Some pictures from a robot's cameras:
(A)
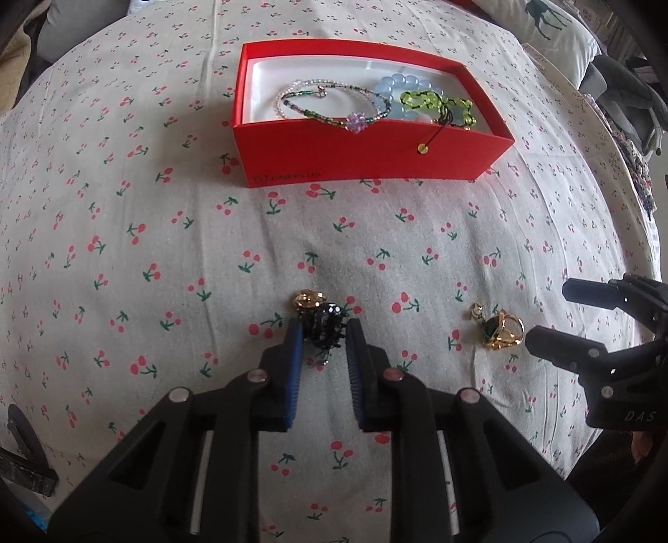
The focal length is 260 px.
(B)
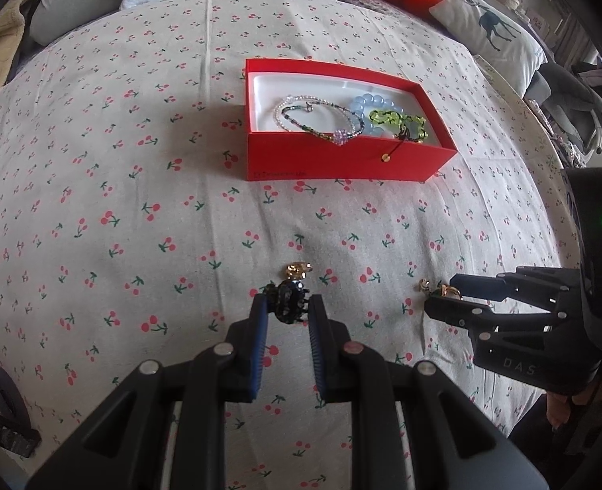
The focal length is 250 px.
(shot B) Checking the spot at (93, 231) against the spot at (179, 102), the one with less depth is the spot at (93, 231).
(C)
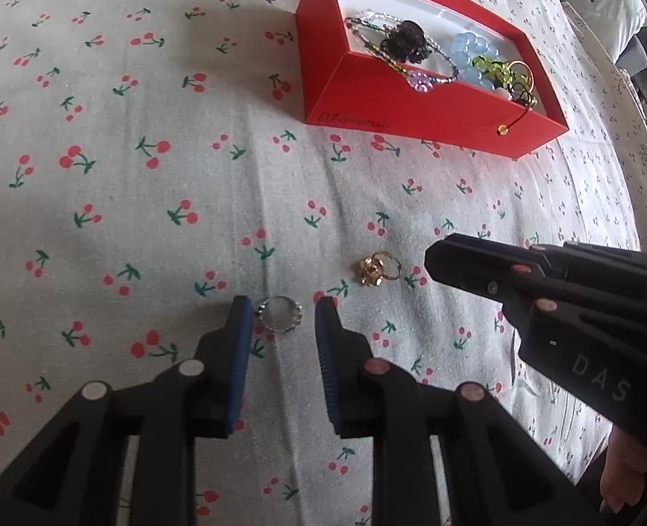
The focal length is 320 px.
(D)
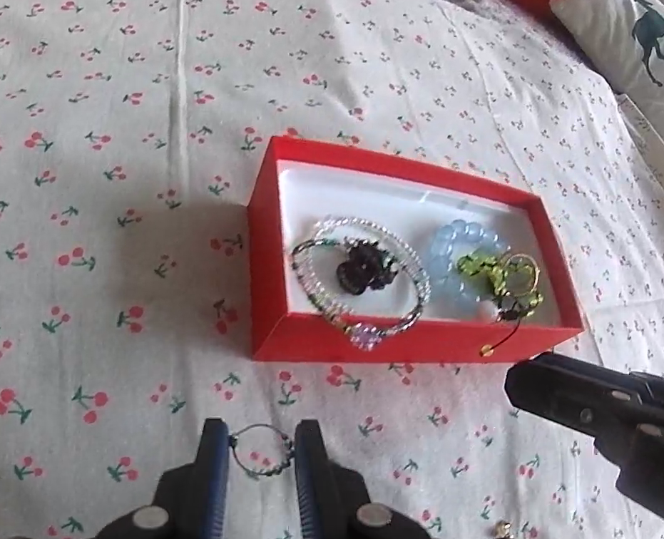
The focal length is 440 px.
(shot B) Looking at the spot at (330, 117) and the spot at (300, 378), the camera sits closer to the spot at (300, 378).
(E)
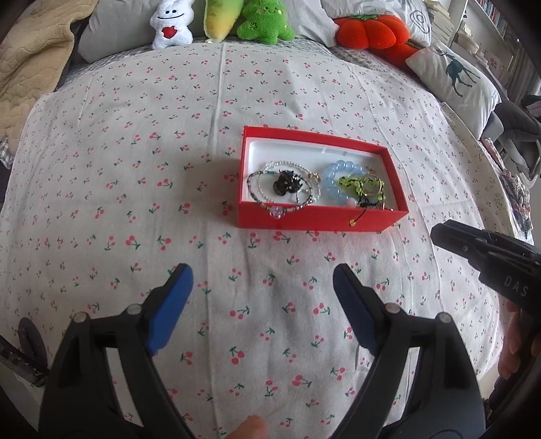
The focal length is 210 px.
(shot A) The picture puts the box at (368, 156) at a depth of 140 mm.
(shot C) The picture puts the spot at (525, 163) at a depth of 213 mm.
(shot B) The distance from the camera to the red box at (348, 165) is 184 mm.
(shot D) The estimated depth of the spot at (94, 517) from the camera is 132 mm.
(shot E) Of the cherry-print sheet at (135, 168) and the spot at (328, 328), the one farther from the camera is the cherry-print sheet at (135, 168).
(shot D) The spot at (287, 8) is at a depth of 327 mm.
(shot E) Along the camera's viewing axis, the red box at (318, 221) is 198 mm out.
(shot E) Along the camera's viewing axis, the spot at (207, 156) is 244 mm out.
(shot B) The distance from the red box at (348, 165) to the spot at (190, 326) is 163 mm.
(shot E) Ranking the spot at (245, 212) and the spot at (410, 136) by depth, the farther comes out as the spot at (410, 136).
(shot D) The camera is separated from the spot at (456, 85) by 395 mm.
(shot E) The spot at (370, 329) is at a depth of 65 mm.
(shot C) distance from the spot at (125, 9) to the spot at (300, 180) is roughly 151 mm
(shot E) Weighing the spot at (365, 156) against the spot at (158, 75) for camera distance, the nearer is the spot at (365, 156).
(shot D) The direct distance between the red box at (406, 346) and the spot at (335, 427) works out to 51 mm.
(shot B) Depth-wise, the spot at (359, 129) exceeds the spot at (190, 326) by 35 mm.
